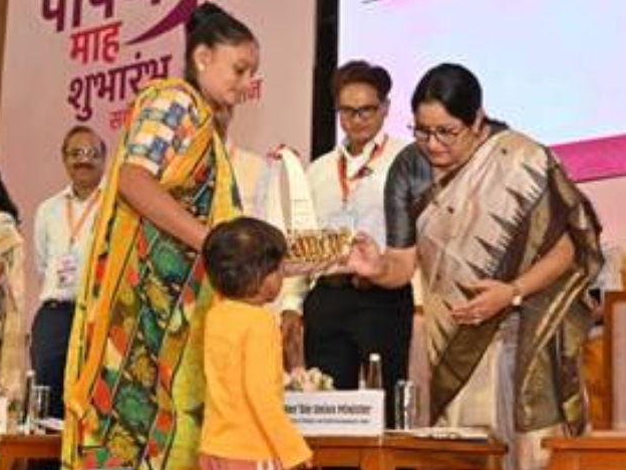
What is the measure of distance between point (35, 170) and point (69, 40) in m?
0.72

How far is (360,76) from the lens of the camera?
3273 millimetres

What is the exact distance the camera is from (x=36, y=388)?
11.4 ft

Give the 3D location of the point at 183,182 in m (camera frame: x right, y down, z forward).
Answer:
(-0.25, -0.10, 2.42)

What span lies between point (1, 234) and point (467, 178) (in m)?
2.15

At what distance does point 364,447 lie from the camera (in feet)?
7.88

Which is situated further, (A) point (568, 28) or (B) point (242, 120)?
(B) point (242, 120)

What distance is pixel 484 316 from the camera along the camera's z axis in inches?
100

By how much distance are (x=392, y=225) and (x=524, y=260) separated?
1.41 ft

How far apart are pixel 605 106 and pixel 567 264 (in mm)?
1747

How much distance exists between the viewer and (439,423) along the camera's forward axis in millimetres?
2707

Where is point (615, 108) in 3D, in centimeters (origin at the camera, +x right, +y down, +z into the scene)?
(102, -42, 422)

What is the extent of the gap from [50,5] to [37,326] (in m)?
3.26

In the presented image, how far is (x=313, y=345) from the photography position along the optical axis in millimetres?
3267

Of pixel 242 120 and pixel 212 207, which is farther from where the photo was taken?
pixel 242 120

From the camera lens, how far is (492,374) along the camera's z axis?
2654 millimetres

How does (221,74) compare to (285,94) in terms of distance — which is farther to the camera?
(285,94)

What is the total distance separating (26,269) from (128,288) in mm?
4448

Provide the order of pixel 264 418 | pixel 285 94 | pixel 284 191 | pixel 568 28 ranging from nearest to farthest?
pixel 264 418, pixel 284 191, pixel 568 28, pixel 285 94

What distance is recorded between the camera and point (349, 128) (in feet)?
10.9

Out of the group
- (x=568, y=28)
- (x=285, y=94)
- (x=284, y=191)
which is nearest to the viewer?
(x=284, y=191)

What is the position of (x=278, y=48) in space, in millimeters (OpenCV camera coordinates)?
(-153, -824, 5594)

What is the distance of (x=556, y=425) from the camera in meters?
2.58
